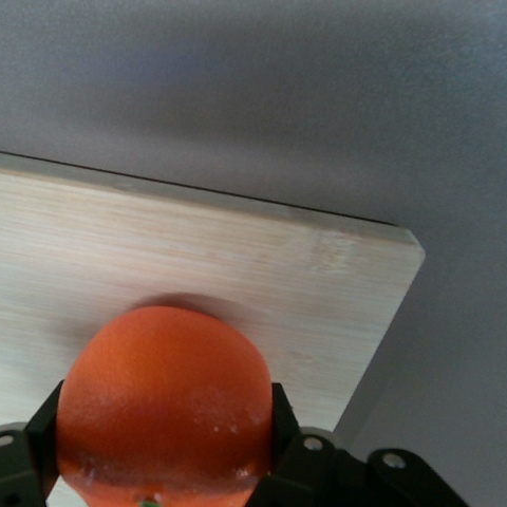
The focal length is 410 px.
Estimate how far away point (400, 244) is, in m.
0.14
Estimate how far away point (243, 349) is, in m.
0.14
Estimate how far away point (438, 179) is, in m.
0.14
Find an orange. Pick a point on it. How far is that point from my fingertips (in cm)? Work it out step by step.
Where the fingertips would meet: at (170, 412), depth ≈ 16.4 cm
Orange: at (164, 411), depth ≈ 11.3 cm
Ahead = object depth - fingertip depth = 11.3 - 16.4 = -5.1 cm
Right of the fingertips ≈ 0.1 cm
Down from the fingertips ≈ -2.0 cm
Straight-line distance = sqrt(ahead^2 + right^2 + down^2) = sqrt((-5.1)^2 + 0.1^2 + (-2.0)^2) = 5.5 cm
